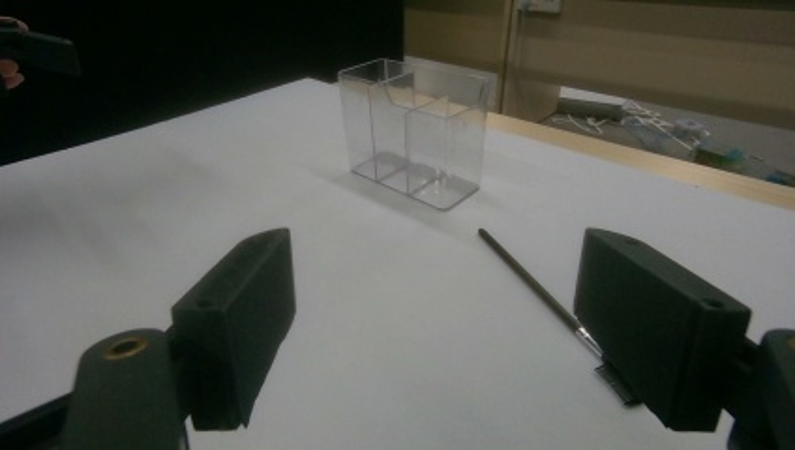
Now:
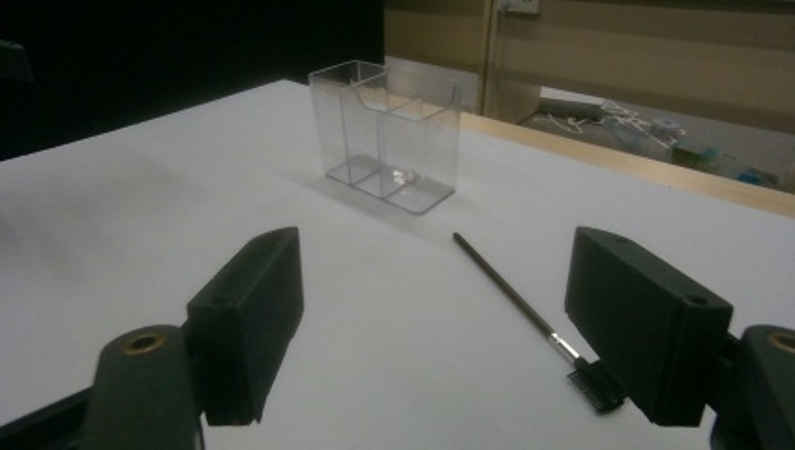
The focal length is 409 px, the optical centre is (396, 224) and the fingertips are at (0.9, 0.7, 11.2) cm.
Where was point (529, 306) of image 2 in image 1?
[557, 302]
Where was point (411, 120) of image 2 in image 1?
[439, 118]
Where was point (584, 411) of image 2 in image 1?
[611, 404]
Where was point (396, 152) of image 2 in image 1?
[423, 150]
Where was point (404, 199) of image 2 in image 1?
[429, 196]
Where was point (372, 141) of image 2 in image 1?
[399, 138]
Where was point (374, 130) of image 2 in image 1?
[401, 127]
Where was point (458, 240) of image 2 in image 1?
[484, 237]
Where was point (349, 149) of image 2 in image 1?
[376, 146]
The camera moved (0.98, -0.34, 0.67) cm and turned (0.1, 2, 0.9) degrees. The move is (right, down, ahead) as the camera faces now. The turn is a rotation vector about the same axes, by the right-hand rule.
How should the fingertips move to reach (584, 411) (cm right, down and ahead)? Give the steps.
Match in image 1: (611, 404)
Lens distortion: small
Corrected for the turn = (611, 404) rotated by (-0.1, -2, -0.9) degrees = (596, 398)
Shift in y = 398 − 411 = -13 px
Pixels from centre = 398 − 224 = 174 px
Depth = (focal length × move down − pixels from centre × move ahead) / shift = (409 × (-0.34) − 174 × 0.67) / (-13) = (-139.06 − 116.58) / (-13) = -255.64 / (-13) = 19.7 cm
Right of the camera = (x − centre x) × depth / focal length = (584 − 396) × 19.7 / 409 = 9.1 cm
Down from the camera = (y − centre y) × depth / focal length = (411 − 224) × 19.7 / 409 = 9.0 cm
Offset = (right, down, depth) − fingertips = (9.1, 9.0, 19.7) − (0.9, 0.7, 11.2) = (8.2, 8.3, 8.5) cm
Is that point where the fingertips would close? no
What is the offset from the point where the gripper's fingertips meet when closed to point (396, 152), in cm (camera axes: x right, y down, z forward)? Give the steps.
Match in image 1: (423, 150)
Lens distortion: small
Corrected for the turn = (423, 150) rotated by (-0.1, -2, -0.9) degrees = (408, 151)
Shift in x = 408 − 396 = 12 px
Pixels from centre = 408 − 396 = 12 px
Depth = (focal length × move right − pixels from centre × move ahead) / shift = (409 × 0.98 − 12 × 0.67) / 12 = (400.82 − 8.04) / 12 = 392.78 / 12 = 32.7 cm
Right of the camera = (x − centre x) × depth / focal length = (396 − 396) × 32.7 / 409 = 0.0 cm
Down from the camera = (y − centre y) × depth / focal length = (152 − 224) × 32.7 / 409 = -5.8 cm
Offset = (right, down, depth) − fingertips = (0.0, -5.8, 32.7) − (0.9, 0.7, 11.2) = (-0.9, -6.5, 21.5) cm
Is that point where the fingertips would close? no
